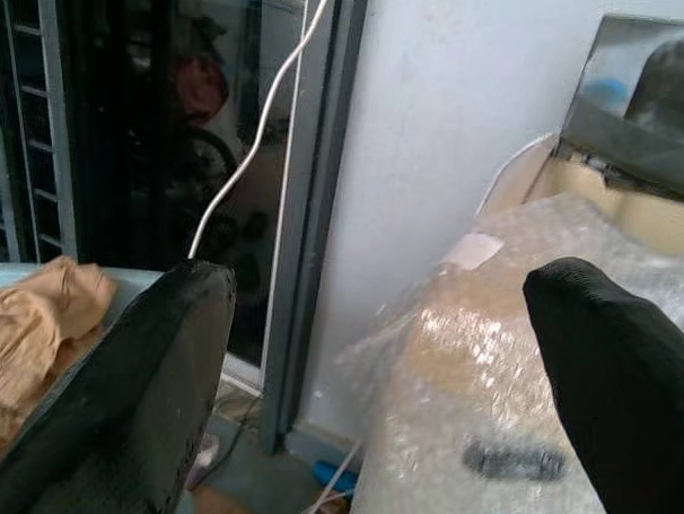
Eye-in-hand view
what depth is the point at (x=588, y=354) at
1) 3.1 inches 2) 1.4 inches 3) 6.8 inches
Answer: 1
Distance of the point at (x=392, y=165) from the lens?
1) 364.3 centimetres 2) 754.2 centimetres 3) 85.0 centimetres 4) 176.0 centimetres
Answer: 3
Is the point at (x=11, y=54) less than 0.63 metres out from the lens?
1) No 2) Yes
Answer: 1
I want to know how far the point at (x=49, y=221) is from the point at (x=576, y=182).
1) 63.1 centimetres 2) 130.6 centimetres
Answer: 2
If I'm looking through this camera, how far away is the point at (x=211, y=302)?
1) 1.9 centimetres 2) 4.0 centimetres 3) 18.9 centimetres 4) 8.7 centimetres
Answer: 4
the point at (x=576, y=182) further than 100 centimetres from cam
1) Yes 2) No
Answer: 2
